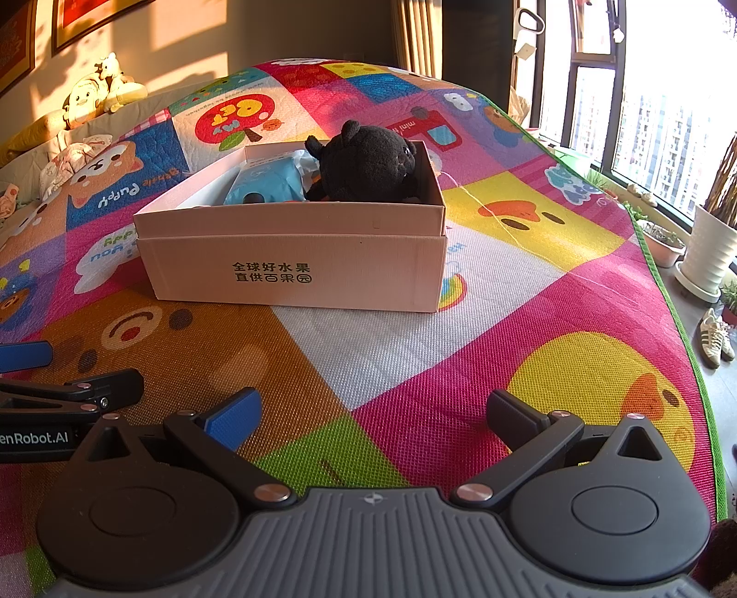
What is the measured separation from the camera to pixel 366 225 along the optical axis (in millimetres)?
174

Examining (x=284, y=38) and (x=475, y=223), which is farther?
(x=284, y=38)

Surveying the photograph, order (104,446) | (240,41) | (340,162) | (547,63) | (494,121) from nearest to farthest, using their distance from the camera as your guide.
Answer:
(104,446) < (340,162) < (494,121) < (240,41) < (547,63)

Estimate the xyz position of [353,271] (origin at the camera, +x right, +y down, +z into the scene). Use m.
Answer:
(-0.010, -0.022, 0.190)

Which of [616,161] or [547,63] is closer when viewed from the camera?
[616,161]

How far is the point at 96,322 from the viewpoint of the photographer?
0.651 feet

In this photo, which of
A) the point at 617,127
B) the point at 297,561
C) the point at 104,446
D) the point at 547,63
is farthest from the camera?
the point at 547,63

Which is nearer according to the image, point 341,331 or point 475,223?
point 341,331

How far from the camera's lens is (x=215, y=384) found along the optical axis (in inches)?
6.35

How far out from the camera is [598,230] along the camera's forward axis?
34.0cm

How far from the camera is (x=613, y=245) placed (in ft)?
1.029

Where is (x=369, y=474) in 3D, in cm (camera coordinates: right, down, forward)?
(-0.1, 6.5, 12.6)

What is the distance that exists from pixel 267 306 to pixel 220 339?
38mm

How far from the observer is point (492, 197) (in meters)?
0.379

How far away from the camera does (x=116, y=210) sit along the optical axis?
0.338 metres

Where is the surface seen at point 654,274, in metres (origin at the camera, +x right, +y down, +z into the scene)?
(0.294, -0.037, 0.267)

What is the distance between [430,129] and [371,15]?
99.7cm

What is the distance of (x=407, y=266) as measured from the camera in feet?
0.612

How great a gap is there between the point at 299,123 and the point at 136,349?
398 millimetres

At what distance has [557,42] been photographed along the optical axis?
2108 mm

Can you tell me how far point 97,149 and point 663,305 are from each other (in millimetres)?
1479

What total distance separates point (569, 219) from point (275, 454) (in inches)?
15.73

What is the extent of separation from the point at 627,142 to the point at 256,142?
2743 millimetres
